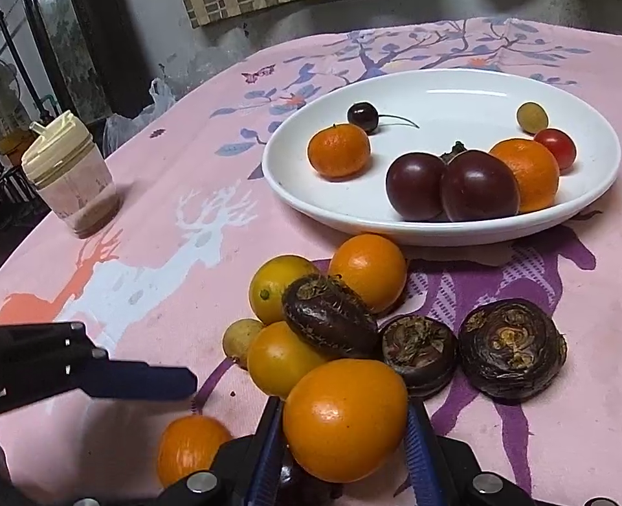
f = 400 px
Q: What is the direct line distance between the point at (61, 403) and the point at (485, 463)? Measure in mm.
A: 249 millimetres
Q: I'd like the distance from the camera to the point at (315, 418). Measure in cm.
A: 9.9 centimetres
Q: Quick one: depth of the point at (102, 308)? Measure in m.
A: 0.273 metres
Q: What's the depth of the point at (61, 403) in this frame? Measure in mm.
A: 212 millimetres
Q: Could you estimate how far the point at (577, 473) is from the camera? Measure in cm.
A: 10.5 centimetres
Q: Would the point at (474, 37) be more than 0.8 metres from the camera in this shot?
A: nope
